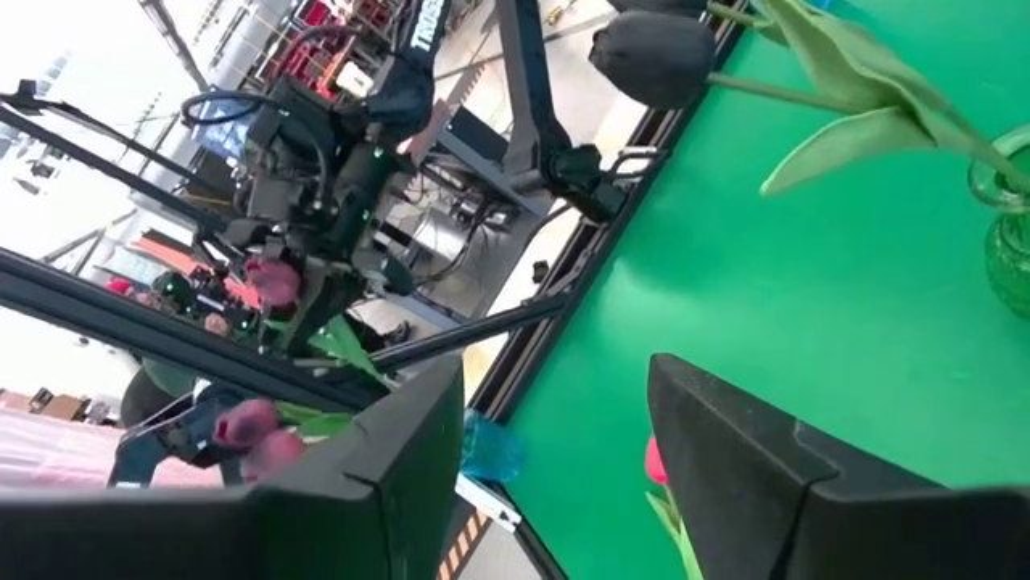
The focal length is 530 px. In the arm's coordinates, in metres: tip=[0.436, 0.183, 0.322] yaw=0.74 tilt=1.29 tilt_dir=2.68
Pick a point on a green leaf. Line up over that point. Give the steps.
Green leaf: at (871, 134)
Where the gripper would land: below the image
Offset right in the image ≈ 0.068 m
Offset up in the image ≈ 0.114 m
Image right, in the arm's axes = (cos(yaw), sin(yaw)) = (cos(0.74), sin(0.74)) = (0.738, 0.674)
Image up, in the arm's axes = (-sin(yaw), cos(yaw)) = (-0.674, 0.738)
Move = offset right * image right + offset up * image up = 0.068 * (0.738, 0.674) + 0.114 * (-0.674, 0.738) = (-0.027, 0.130) m
Goal = tip + move = (0.436, 0.183) + (-0.027, 0.130) = (0.409, 0.313) m
Distance to move = sqrt((-0.027)^2 + 0.130^2) = 0.133 m
Lined up before the move (within 0.02 m)? 0.133 >= 0.02, so no
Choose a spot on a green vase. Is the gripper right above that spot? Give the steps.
Green vase: at (1003, 247)
Where the gripper would land: below the image
Offset right in the image ≈ 0.080 m
Offset up in the image ≈ 0.138 m
Image right, in the arm's axes = (cos(yaw), sin(yaw)) = (cos(0.74), sin(0.74)) = (0.738, 0.674)
Image up, in the arm's axes = (-sin(yaw), cos(yaw)) = (-0.674, 0.738)
Move = offset right * image right + offset up * image up = 0.080 * (0.738, 0.674) + 0.138 * (-0.674, 0.738) = (-0.034, 0.156) m
Goal = tip + move = (0.436, 0.183) + (-0.034, 0.156) = (0.402, 0.339) m
Distance to move = sqrt((-0.034)^2 + 0.156^2) = 0.160 m
Lined up (within 0.02 m)? 0.160 >= 0.02, so no
